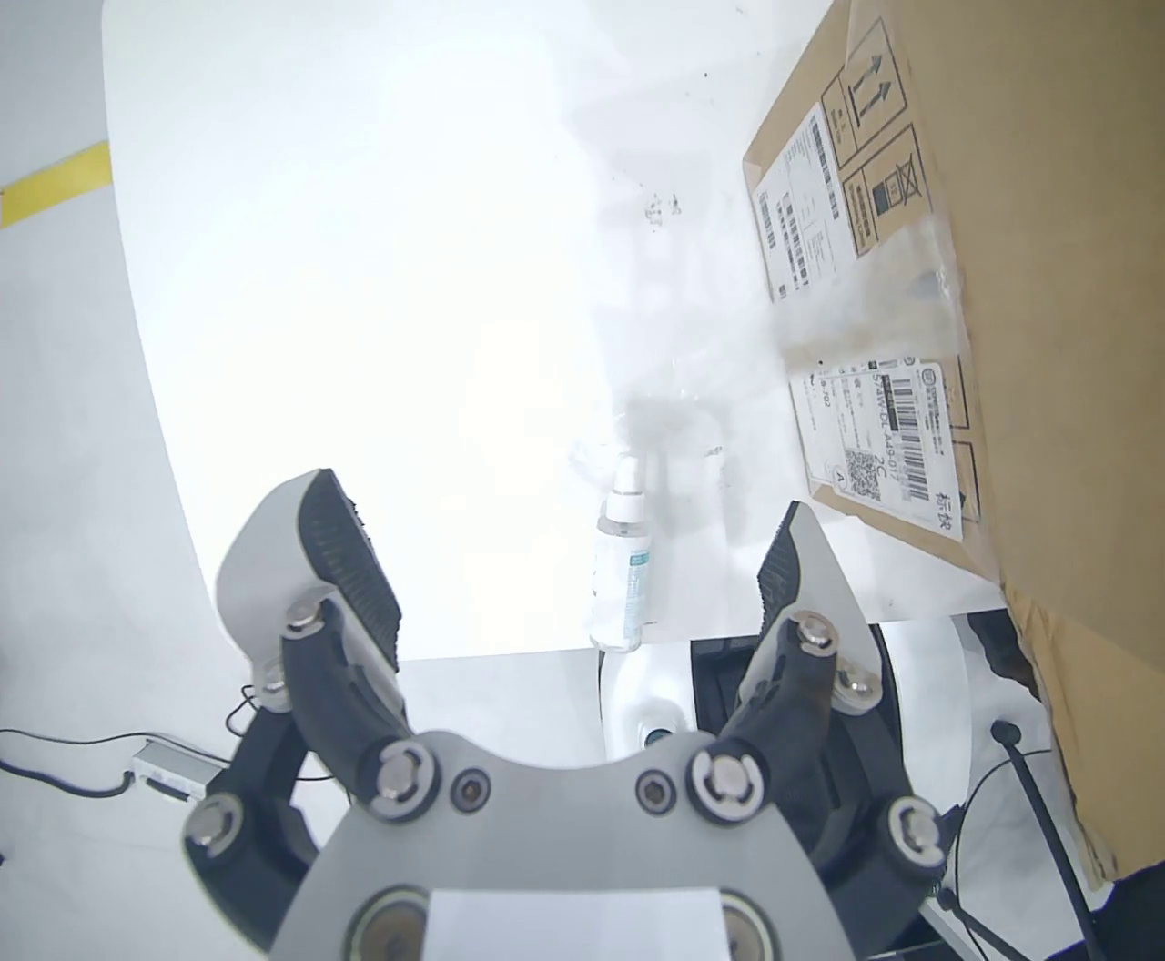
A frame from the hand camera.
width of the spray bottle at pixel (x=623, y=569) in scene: 39 millimeters
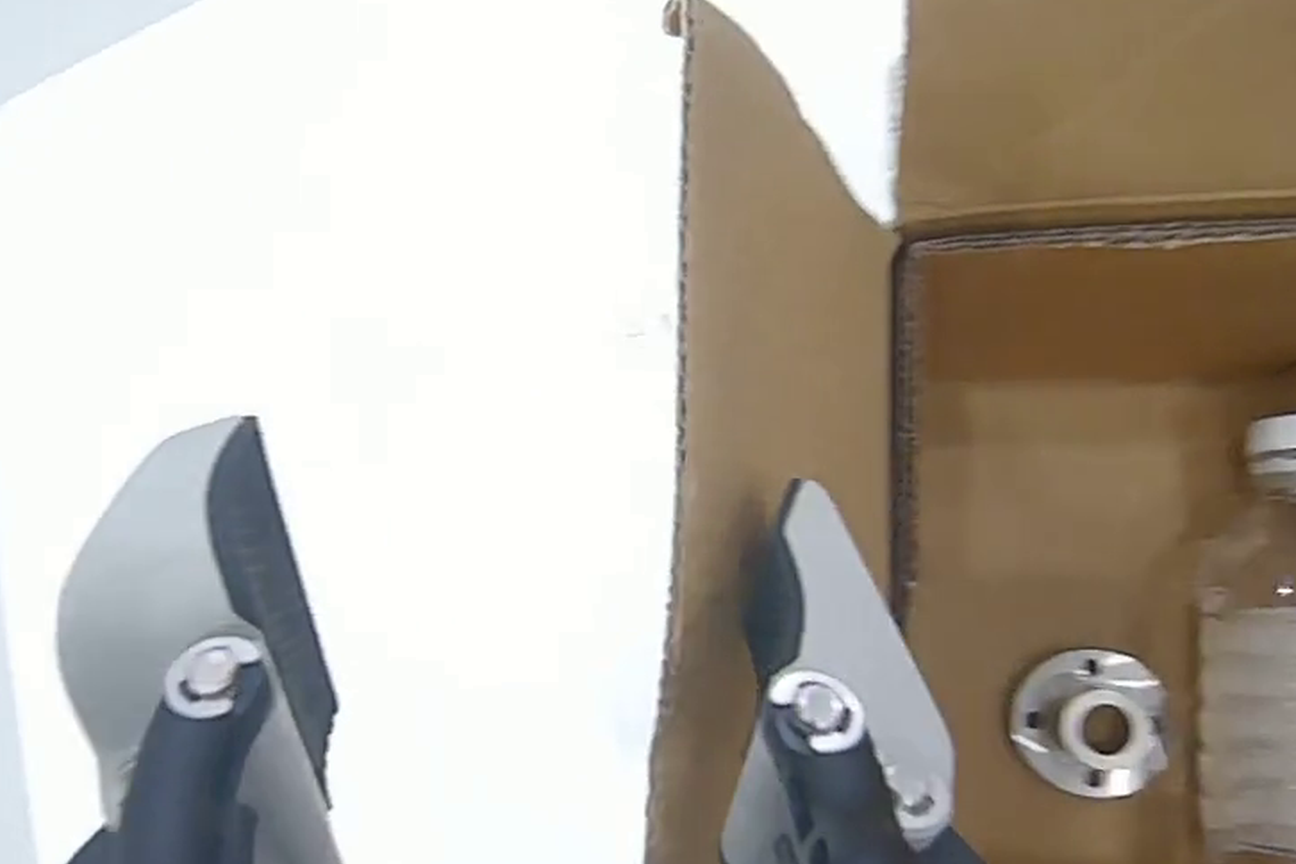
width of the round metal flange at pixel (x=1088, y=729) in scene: 54 millimeters
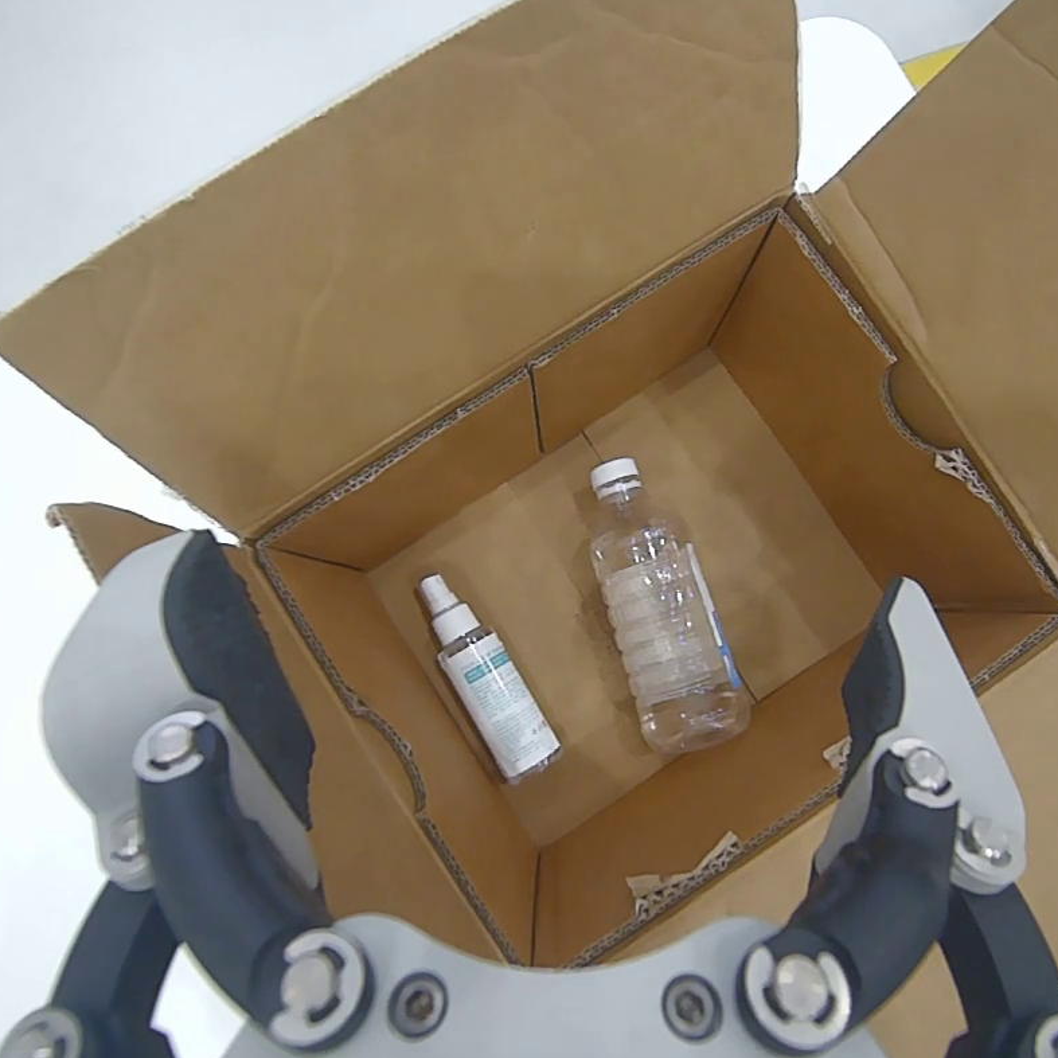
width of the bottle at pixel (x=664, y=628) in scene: 65 millimeters
